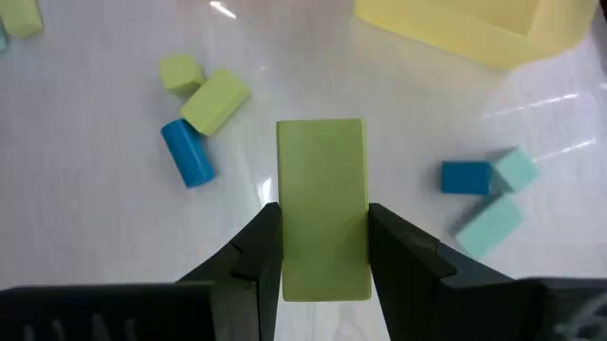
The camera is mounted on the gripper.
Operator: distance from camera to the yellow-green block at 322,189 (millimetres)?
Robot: The depth is 106 mm.
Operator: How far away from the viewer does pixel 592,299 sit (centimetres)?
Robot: I'd estimate 3.6 cm.
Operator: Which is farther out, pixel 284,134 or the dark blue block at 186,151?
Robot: It's the dark blue block at 186,151.
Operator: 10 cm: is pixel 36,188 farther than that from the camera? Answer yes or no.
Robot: Yes
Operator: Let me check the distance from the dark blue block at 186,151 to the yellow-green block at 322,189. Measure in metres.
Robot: roughly 0.214 m
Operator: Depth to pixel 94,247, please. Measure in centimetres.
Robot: It's roughly 31.6 cm from the lens.
